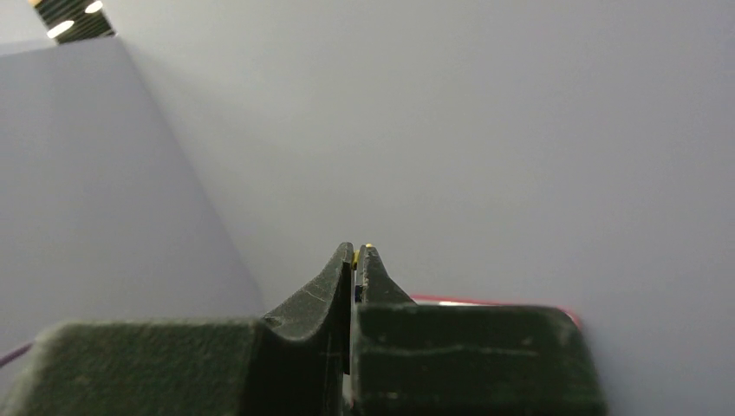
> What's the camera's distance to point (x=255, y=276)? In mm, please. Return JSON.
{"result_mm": 1042}
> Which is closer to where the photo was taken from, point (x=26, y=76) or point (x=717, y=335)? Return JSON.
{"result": "point (x=717, y=335)"}
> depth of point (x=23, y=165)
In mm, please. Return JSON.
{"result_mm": 668}
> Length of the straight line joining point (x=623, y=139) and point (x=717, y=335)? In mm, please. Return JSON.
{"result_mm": 302}
